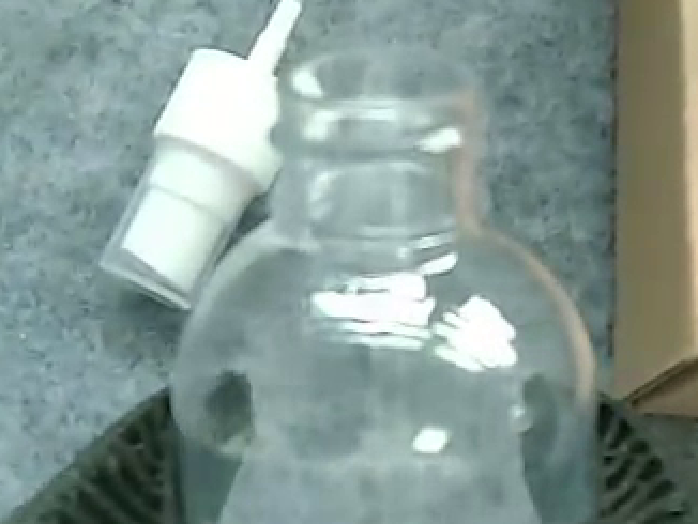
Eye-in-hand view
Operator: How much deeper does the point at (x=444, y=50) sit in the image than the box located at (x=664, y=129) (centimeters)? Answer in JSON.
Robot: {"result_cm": 4.0}
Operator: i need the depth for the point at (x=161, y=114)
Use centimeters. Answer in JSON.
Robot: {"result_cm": 18.0}
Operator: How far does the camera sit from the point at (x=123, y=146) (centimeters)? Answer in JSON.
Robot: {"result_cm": 17.8}
